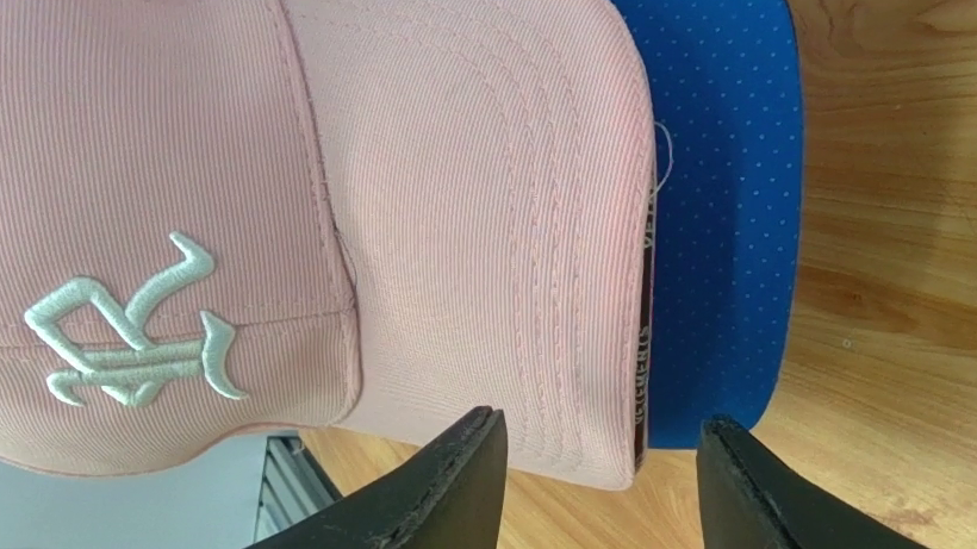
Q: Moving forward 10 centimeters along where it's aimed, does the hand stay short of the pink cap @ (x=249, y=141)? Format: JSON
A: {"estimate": false}
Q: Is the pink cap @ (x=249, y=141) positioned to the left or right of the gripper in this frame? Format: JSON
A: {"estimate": "left"}
